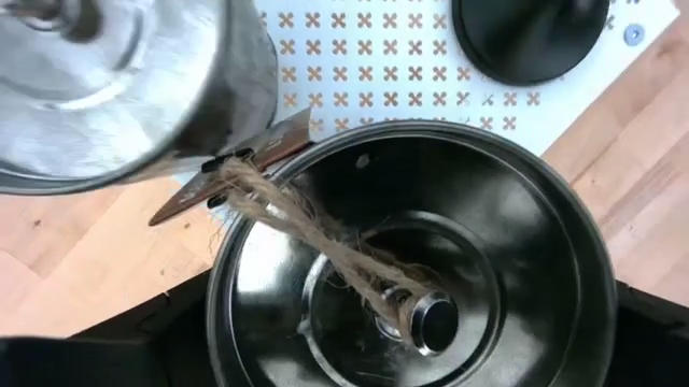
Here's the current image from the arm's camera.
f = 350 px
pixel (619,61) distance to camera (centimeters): 16.5
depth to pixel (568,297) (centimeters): 7.8
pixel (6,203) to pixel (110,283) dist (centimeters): 10.1
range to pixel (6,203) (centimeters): 27.9
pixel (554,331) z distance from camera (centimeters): 8.2
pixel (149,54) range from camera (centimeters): 6.6
